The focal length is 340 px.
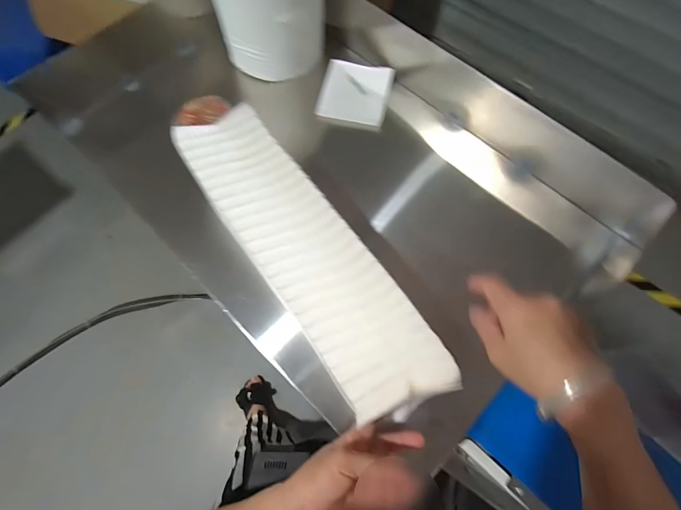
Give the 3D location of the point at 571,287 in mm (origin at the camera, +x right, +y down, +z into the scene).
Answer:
(350, 50, 523)

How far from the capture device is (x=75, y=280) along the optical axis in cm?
180.1

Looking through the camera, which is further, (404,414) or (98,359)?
(98,359)

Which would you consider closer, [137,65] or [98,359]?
[137,65]

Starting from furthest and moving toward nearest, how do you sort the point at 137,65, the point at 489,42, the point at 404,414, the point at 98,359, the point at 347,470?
1. the point at 489,42
2. the point at 98,359
3. the point at 137,65
4. the point at 404,414
5. the point at 347,470

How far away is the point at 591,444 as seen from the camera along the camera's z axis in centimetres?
23.6

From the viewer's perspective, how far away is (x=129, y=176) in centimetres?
70.9

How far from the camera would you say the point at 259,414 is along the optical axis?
3.657ft

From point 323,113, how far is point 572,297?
0.506 m

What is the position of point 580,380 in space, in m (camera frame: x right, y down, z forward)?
(0.168, 0.088, 0.239)

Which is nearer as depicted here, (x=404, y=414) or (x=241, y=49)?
(x=404, y=414)

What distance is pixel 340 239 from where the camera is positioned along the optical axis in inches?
15.91

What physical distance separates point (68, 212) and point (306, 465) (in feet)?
6.529

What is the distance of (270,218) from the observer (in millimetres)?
411

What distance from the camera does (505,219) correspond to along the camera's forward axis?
0.589 meters

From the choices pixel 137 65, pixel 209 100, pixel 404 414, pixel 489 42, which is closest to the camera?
pixel 404 414

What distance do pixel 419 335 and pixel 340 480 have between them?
0.157 m

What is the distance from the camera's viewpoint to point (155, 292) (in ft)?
6.778

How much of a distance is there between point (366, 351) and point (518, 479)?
10.48 inches

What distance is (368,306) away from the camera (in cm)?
38.0

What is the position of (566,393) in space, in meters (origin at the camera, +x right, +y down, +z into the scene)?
(0.160, 0.099, 0.243)

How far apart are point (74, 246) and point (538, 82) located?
8.383 feet

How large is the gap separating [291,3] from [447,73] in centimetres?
27.6
